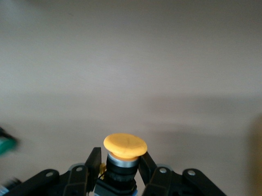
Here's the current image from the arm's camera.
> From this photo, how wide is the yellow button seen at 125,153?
3.6cm
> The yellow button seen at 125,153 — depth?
12.5cm
